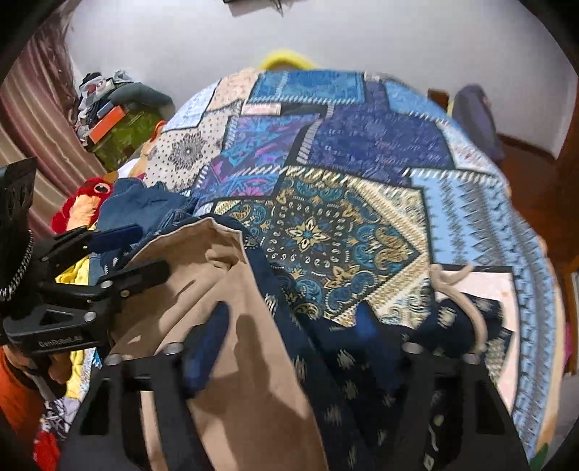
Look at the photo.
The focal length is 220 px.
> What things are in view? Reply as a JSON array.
["patchwork quilt", "navy garment with beige lining", "cream drawstring", "denim fabric", "black gripper", "curtain", "wall"]
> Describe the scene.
A patchwork quilt in blue, cream and dark patterns covers a bed, with a navy and beige garment lying in front. More colourful fabrics are piled on the left, and black gripper parts show in the foreground. A pale wall stands behind the bed.
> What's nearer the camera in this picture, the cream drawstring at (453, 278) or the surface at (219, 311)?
The surface at (219, 311) is the nearer one.
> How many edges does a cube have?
Twelve edges
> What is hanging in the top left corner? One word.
Curtain
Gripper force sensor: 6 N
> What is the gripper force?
The gripper force is 6 N.
